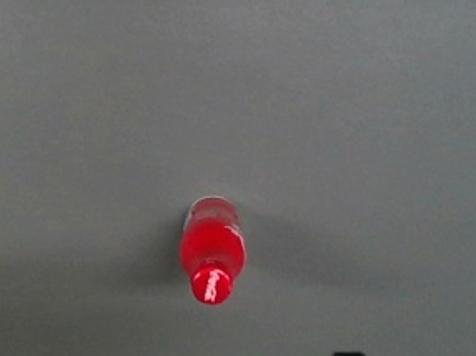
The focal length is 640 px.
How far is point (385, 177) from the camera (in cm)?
59.9
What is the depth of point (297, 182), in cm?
60.3
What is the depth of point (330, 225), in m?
0.606
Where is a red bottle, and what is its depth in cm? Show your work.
Location: (210, 248)
Edges: (180, 250), (243, 250)
Size in pixels = 243 - 180 = 63 px
Actual size ≈ 4.8 cm
Depth = focal length × actual size / size in pixels = 640 × 4.8 / 63 = 48.8 cm
